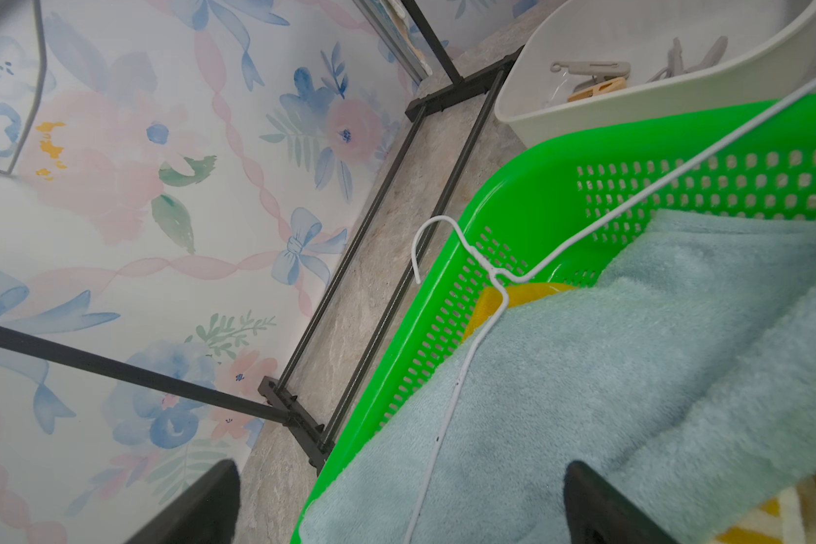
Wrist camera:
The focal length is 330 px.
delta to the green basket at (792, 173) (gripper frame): 180 mm to the right / 63 mm up / 97 mm forward
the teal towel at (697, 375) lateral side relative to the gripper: Right
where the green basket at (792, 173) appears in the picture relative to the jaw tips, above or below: Above
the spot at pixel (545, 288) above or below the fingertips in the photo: Above
